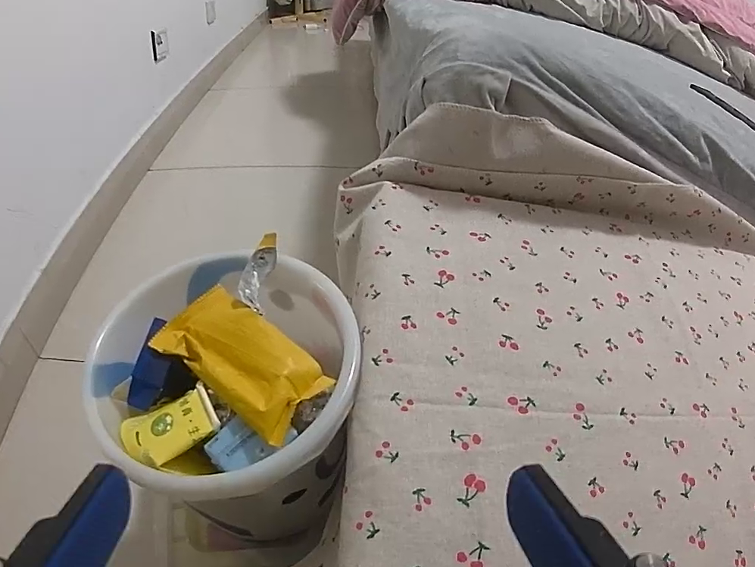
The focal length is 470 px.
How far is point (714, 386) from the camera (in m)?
0.252
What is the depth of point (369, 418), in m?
0.246
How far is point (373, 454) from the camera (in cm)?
23.2
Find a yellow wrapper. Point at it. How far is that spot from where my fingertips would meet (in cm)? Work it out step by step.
Where the fingertips would meet: pixel (316, 464), depth ≈ 13.1 cm
Yellow wrapper: pixel (229, 346), depth ≈ 28.4 cm
Forward = object depth − fingertip depth = 28.4 − 13.1 = 15.3 cm
Right of the fingertips ≈ -5.4 cm
Down from the fingertips ≈ -3.3 cm
Straight-line distance = √(forward² + right² + down²) = √(15.3² + (-5.4)² + (-3.3)²) = 16.6 cm
